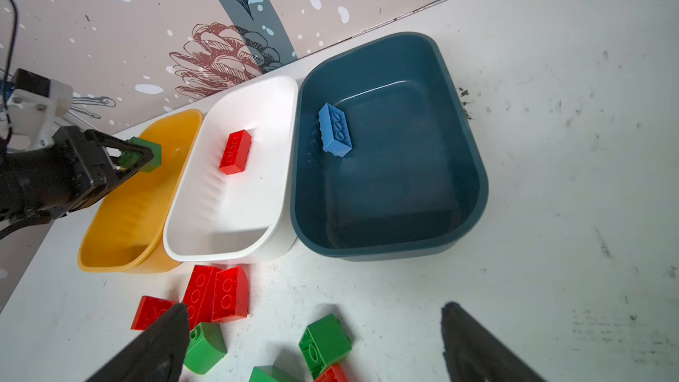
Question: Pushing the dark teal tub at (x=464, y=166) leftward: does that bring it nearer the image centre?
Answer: yes

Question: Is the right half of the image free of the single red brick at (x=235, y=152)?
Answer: yes

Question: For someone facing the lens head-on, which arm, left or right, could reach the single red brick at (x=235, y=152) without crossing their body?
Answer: right

